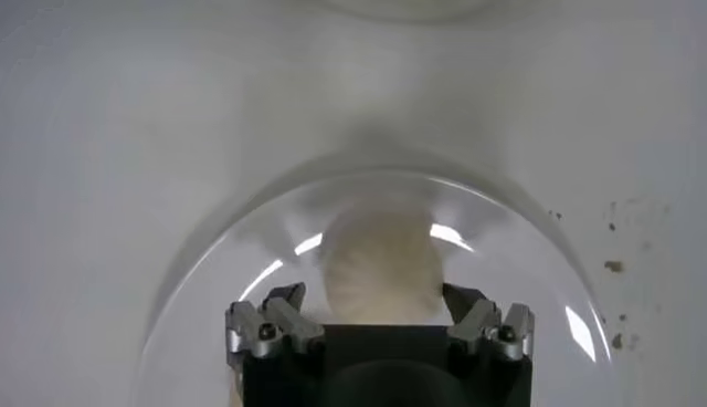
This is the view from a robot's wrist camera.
distance from camera to the surface at x=208, y=105: 9.8 inches.
depth reading for the baozi at pixel x=379, y=265: 9.7 inches.
the surface at x=167, y=21 depth value: 9.8 inches.
line length the baozi at pixel x=379, y=265 to the surface at x=465, y=51: 6.6 inches.
the surface at x=544, y=66 camera distance: 10.6 inches.
the surface at x=688, y=39 distance from lens: 11.0 inches.
the surface at x=167, y=21–the surface at x=67, y=123 distance: 3.8 inches.
depth at the surface at x=616, y=61: 10.8 inches.
